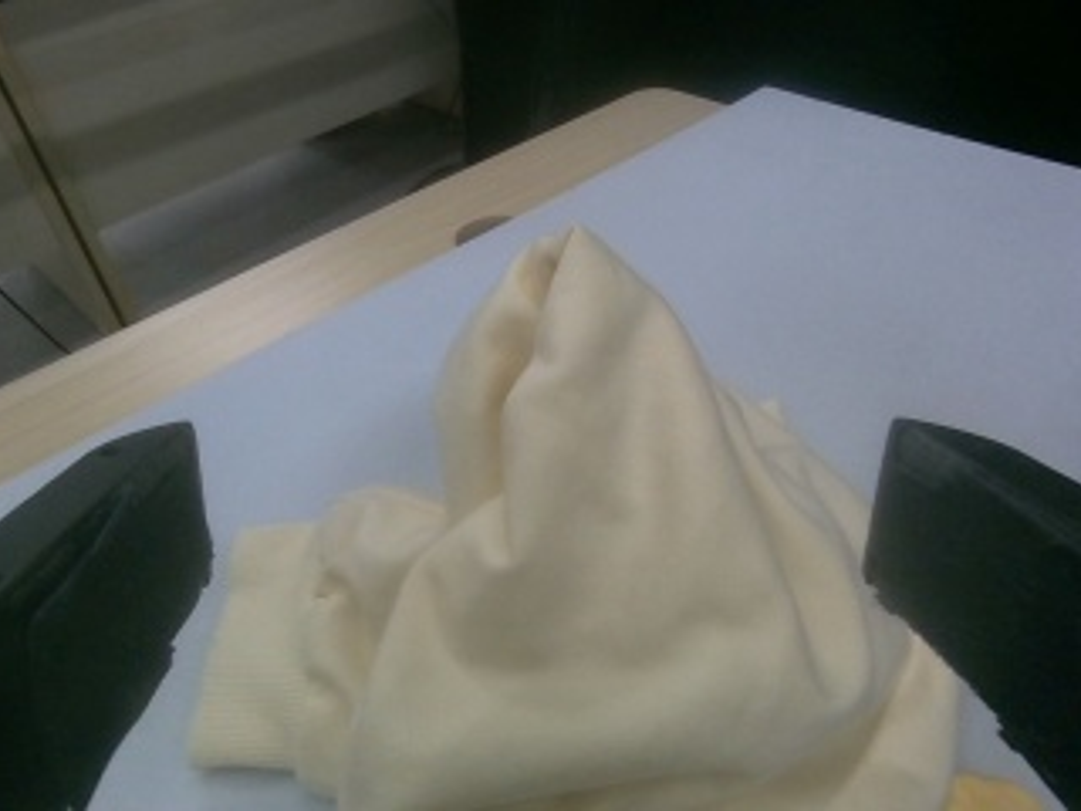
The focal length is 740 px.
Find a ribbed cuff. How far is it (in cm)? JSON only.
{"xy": [251, 691], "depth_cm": 21.3}
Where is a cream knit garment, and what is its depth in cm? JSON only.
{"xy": [596, 636], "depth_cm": 15.8}
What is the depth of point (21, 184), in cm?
120.2
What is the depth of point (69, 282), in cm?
134.2
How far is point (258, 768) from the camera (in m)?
0.213
